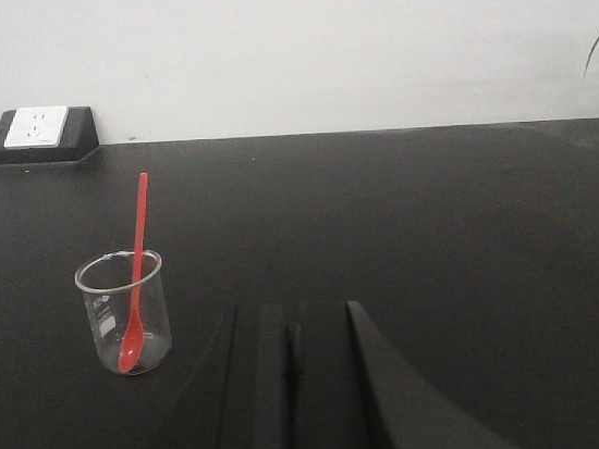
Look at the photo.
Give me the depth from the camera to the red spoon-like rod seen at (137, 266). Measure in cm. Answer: I'd estimate 39.0 centimeters.
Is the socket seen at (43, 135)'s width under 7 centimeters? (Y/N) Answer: N
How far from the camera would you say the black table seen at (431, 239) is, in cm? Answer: That's 53.4 centimeters.
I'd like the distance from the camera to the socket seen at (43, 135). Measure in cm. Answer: Looks like 85.4 centimeters.
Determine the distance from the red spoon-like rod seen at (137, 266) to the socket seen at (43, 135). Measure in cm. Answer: My estimate is 56.2 centimeters.
